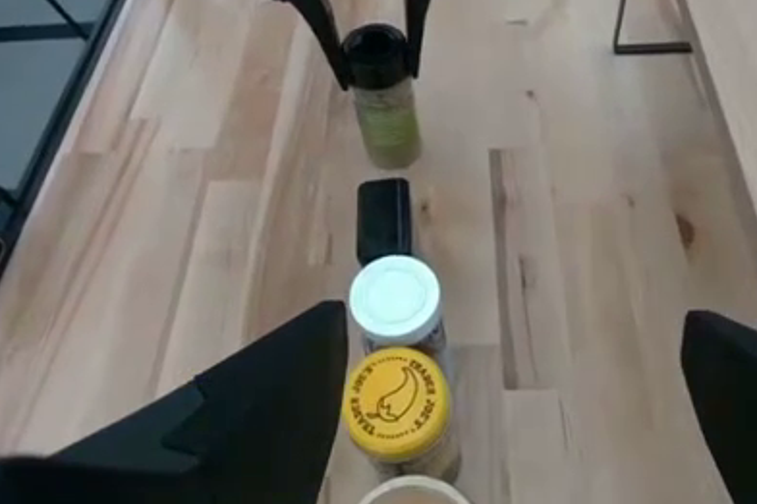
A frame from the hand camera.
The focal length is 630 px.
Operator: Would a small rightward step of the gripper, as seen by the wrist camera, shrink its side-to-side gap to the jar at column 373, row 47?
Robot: no
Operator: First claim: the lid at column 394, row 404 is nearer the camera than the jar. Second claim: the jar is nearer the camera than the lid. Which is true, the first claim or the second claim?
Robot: the first claim
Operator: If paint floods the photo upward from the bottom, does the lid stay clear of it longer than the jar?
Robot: no
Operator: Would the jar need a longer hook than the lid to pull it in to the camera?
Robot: yes
